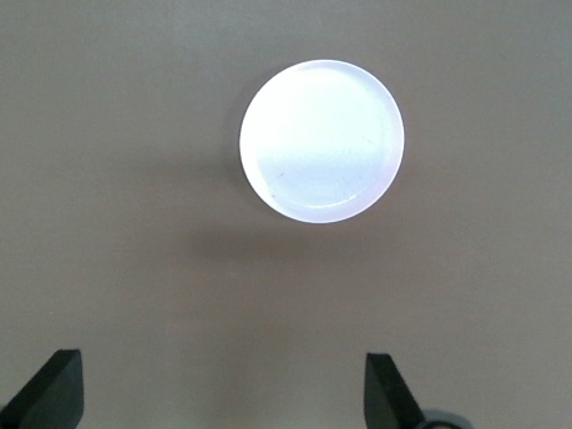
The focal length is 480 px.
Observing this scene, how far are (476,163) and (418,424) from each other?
1.682ft

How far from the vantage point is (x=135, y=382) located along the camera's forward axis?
2.075ft

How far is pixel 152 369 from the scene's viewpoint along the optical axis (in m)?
0.63

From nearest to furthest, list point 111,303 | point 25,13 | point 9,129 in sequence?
point 25,13, point 9,129, point 111,303

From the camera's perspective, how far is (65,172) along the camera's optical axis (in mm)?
548

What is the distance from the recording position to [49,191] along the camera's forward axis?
0.55 m

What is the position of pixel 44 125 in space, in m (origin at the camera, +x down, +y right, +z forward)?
(-0.102, -0.276, 0.531)

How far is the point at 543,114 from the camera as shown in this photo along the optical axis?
0.57 m

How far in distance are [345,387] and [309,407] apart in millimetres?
56

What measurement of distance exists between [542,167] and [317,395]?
0.40m

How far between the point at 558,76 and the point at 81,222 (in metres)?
0.58

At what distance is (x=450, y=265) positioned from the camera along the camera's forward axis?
2.016 ft

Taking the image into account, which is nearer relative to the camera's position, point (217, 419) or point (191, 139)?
point (191, 139)

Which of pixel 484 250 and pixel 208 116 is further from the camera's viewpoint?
pixel 484 250

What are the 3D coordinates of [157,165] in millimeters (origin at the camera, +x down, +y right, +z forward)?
(-58, -150, 553)

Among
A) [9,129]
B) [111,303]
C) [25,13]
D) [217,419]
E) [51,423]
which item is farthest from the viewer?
[217,419]

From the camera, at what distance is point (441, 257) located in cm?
61.1

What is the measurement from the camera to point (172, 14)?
50.7cm

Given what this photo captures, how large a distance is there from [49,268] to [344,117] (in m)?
0.40

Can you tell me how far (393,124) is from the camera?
0.55m

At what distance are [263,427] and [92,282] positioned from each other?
301mm

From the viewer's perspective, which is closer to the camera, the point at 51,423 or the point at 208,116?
the point at 51,423

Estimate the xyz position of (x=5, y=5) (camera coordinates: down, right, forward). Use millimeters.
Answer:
(-226, -304, 492)
